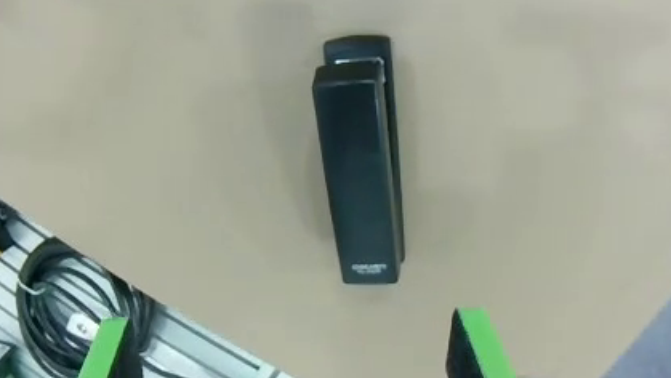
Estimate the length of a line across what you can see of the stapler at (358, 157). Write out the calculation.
Real size: about 12.0 cm
Edge pixels: (350, 36), (367, 283)
Apparent size = sqrt((367 - 350)^2 + (283 - 36)^2) = 248 px
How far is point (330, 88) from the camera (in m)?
0.233
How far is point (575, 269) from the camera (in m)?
0.290
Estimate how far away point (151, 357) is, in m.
0.533
